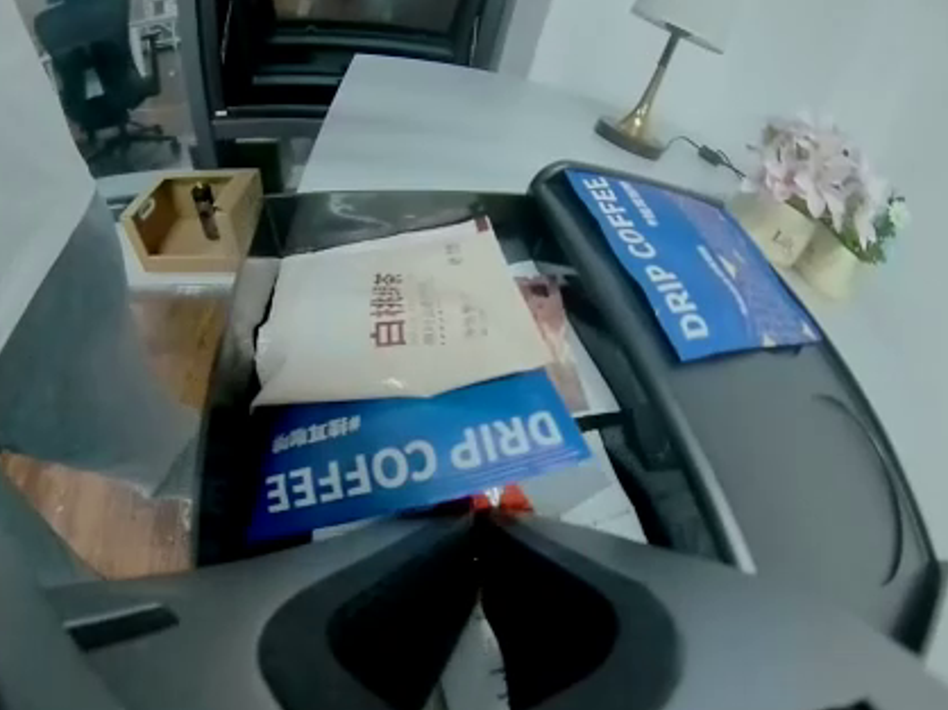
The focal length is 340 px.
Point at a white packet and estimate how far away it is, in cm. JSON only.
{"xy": [416, 314], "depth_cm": 11.5}
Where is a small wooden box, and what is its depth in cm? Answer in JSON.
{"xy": [164, 230], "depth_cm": 98.0}
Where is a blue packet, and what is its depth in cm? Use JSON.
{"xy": [341, 459], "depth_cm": 9.3}
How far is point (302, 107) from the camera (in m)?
0.952
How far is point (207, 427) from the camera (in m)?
0.078
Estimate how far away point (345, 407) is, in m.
0.100
